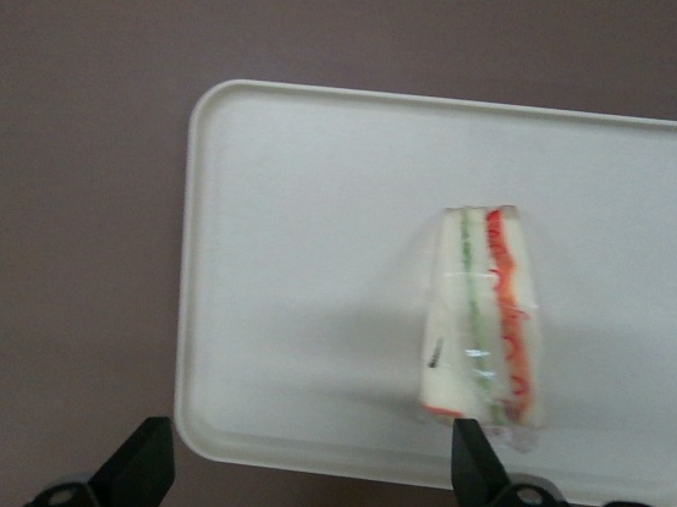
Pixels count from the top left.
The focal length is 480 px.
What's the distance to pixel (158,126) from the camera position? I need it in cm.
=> 33.2cm
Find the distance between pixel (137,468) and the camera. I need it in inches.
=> 4.8in
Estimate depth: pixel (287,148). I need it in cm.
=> 32.4cm
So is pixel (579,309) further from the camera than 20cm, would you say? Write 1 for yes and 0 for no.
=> 1
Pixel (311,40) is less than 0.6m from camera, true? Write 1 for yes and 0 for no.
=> 1
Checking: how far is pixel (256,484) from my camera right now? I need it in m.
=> 0.350m
